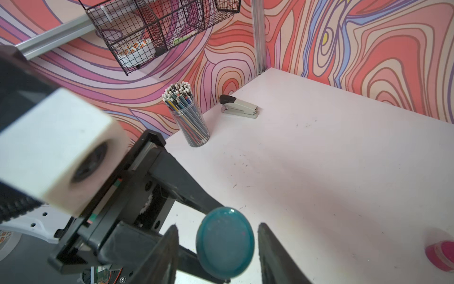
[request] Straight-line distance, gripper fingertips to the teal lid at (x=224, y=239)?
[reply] 0.008 m
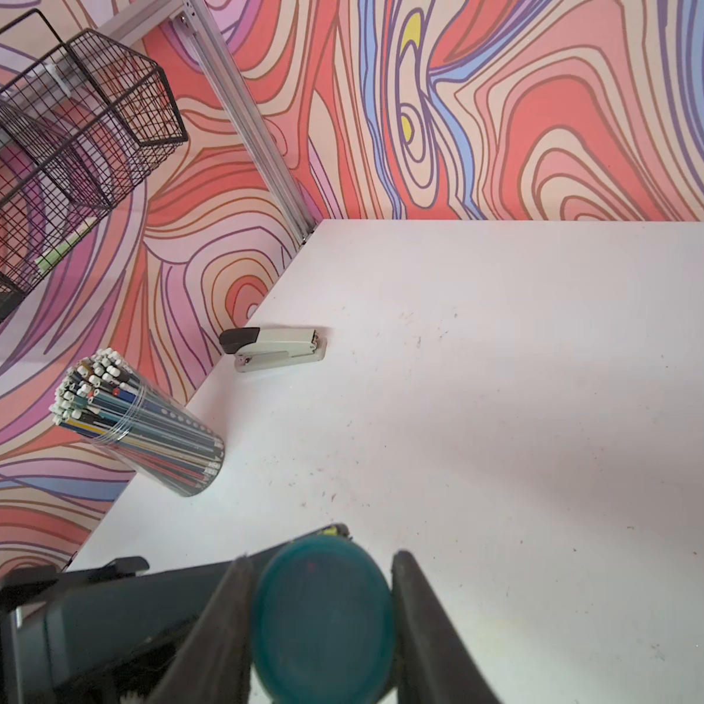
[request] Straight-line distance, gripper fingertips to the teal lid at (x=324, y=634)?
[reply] 0.012 m
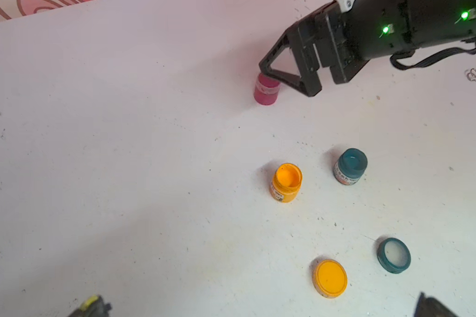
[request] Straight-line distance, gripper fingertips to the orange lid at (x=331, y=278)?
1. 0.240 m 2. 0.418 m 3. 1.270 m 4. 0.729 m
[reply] 1
